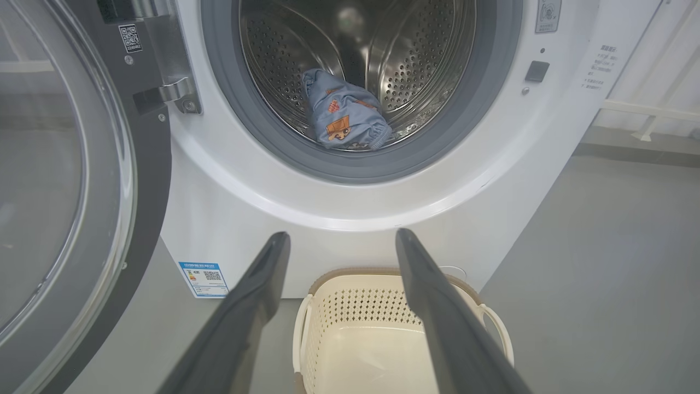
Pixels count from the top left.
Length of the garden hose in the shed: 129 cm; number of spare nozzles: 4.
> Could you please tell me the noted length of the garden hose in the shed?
The garden hose is noted as 129 cm long.
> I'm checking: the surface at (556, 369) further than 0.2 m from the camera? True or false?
true
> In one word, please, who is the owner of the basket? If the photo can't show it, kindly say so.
Unknown
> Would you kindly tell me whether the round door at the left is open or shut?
It is open.
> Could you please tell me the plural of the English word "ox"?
Oxen
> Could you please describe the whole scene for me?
A white front-loading washing machine stands on a grey floor, with a bluish cloth with orange patterns lying inside it. A cream-coloured basket with handles sits on the floor in front, and two dark gripper fingers reach in from the bottom of the view.
